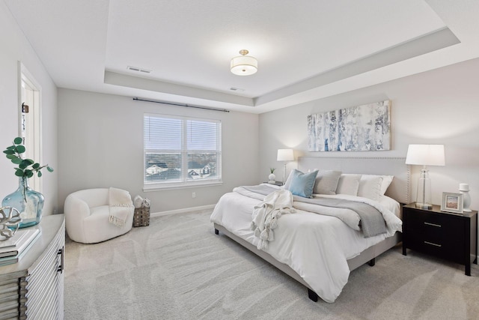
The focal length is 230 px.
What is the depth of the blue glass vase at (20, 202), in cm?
140.2
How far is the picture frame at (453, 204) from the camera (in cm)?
267.6
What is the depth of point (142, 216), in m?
4.062
